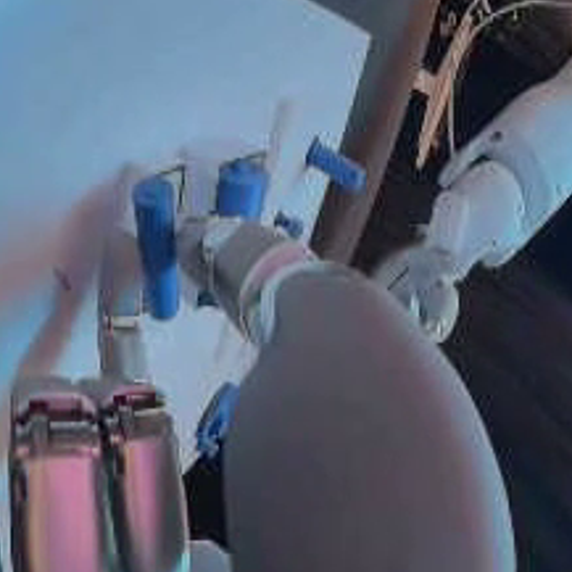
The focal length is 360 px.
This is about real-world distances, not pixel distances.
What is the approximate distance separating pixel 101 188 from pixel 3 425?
3.49 inches

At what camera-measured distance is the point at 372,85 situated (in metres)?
0.40

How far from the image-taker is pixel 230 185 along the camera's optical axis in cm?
15.7

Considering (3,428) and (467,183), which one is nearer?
(3,428)

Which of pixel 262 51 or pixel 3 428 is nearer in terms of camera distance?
pixel 3 428

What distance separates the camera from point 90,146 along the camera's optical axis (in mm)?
107

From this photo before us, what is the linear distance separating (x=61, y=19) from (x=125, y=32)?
2.5cm

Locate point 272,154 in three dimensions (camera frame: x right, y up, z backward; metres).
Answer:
(-0.007, 0.068, -0.228)

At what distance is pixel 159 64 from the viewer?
12.1 cm

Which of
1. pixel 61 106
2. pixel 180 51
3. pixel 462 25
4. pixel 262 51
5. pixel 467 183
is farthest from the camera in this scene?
pixel 462 25

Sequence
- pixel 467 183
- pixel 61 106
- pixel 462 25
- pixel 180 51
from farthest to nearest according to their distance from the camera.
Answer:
pixel 462 25 → pixel 467 183 → pixel 180 51 → pixel 61 106

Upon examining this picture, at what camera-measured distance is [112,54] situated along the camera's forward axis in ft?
0.33

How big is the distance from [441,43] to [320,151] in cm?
154.6

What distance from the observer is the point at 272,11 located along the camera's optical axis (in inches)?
6.77

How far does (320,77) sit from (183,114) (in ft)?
0.48

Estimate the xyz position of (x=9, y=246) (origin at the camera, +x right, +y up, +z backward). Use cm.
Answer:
(-8.6, 1.3, -8.9)

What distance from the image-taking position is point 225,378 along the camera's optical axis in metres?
0.35

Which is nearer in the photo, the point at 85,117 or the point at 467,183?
the point at 85,117

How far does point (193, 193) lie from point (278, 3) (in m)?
0.10

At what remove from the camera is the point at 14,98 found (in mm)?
75

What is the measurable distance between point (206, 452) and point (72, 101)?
359mm

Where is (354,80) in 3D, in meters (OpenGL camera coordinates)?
(0.071, 0.156, -0.327)

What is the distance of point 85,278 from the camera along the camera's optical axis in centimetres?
12.7
